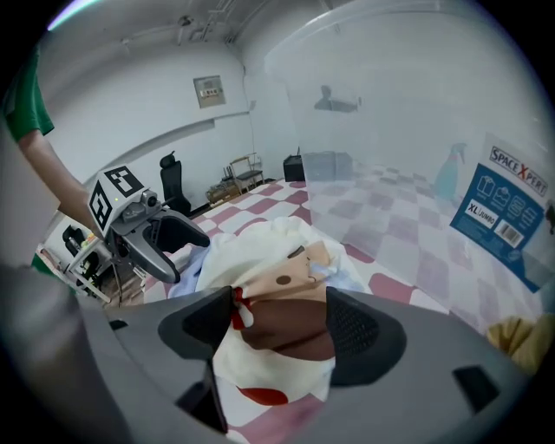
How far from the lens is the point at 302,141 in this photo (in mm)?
185

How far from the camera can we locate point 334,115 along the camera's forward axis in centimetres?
12.3

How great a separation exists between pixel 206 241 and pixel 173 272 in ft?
0.339

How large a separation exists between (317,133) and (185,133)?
8.110 feet

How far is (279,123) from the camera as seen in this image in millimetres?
1718

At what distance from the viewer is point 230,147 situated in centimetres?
211.9

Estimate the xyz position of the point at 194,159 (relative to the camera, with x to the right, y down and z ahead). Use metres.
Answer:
(-1.369, -1.108, 1.872)

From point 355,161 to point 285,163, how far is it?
1.222ft

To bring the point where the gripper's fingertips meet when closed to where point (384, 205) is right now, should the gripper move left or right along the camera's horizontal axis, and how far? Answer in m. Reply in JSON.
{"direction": "right", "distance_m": 0.143}

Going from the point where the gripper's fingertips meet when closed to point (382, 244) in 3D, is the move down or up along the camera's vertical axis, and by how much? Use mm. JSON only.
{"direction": "up", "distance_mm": 25}

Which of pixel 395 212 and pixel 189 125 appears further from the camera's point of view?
pixel 189 125

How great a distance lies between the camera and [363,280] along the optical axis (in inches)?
6.12

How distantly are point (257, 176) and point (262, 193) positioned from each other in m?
2.269

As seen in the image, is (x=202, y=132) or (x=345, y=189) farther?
(x=202, y=132)

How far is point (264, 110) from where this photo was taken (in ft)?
5.736

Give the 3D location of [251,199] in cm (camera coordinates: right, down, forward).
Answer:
(-8.0, -8.3, 43.1)

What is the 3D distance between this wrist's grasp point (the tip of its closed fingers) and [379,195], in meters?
0.165

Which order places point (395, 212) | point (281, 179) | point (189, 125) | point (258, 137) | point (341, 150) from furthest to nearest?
point (258, 137) > point (189, 125) > point (281, 179) > point (341, 150) > point (395, 212)

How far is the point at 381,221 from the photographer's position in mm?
147

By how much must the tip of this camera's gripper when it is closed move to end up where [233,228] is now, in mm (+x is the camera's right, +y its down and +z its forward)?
(-98, -43, 210)

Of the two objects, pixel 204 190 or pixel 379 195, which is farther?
pixel 204 190

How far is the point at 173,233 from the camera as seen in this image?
0.680 ft

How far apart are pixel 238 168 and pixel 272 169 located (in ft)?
2.177

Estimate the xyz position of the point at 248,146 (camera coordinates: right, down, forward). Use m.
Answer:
(-0.530, -1.506, 2.295)

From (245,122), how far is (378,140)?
2.731 m

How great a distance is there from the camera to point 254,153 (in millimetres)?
2436

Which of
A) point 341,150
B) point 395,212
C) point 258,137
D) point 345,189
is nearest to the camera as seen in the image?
point 395,212
